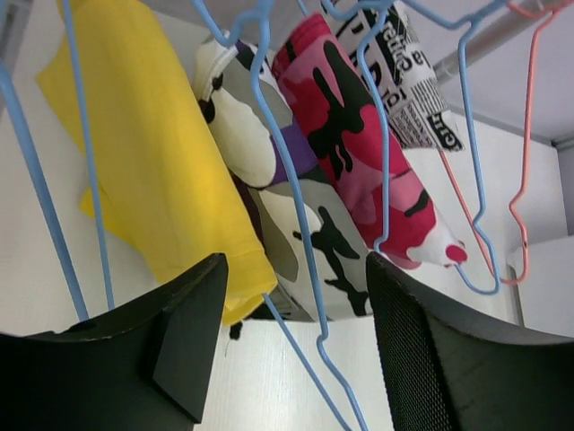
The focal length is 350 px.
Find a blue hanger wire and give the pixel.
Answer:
(305,224)

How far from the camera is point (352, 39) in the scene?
15.73 inches

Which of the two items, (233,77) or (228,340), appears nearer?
(233,77)

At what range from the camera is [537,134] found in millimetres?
870

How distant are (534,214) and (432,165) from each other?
30.3 centimetres

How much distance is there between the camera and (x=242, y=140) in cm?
28.9

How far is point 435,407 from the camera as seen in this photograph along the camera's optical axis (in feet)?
0.246

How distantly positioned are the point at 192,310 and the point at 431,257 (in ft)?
0.900

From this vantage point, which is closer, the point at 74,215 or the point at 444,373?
the point at 444,373

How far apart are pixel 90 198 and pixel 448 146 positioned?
419mm

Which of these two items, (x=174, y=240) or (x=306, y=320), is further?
(x=306, y=320)

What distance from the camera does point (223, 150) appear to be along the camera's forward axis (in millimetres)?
304

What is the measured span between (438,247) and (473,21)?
185mm

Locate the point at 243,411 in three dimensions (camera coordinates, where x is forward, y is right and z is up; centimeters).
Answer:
(46.0, -6.4, -25.9)

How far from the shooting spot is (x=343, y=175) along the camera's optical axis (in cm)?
35.2

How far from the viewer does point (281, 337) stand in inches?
19.72

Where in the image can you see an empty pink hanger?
[525,180]

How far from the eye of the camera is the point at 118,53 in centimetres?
24.4

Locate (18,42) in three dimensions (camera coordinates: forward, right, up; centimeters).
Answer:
(44.6, -35.1, 22.3)
